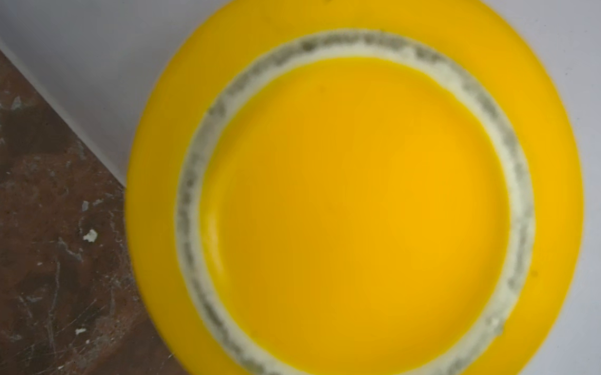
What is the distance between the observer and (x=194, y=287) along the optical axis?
0.056m

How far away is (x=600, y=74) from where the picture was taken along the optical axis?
131mm

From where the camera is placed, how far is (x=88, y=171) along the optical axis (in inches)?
6.52

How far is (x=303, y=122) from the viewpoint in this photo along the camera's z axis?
5.2 cm

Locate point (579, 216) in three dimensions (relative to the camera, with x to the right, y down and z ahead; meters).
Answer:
(0.045, 0.004, 0.053)

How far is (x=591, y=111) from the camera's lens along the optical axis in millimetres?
133

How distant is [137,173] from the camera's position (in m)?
0.060

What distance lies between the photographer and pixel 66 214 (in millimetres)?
168

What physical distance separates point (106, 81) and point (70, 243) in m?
0.069

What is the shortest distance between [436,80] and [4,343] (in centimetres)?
21.7

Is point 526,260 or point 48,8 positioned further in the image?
point 48,8

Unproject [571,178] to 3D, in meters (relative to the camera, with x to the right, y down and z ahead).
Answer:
(0.044, -0.001, 0.053)

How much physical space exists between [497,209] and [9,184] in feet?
0.648

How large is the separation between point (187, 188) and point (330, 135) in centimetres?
2.3

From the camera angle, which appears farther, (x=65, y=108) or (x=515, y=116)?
(x=65, y=108)

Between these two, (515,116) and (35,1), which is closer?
(515,116)

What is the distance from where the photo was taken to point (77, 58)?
159mm

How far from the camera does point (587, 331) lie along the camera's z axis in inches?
5.51

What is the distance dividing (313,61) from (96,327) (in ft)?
0.559

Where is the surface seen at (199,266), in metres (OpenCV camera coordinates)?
(-0.015, 0.011, 0.055)

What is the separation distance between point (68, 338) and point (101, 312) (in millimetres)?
20
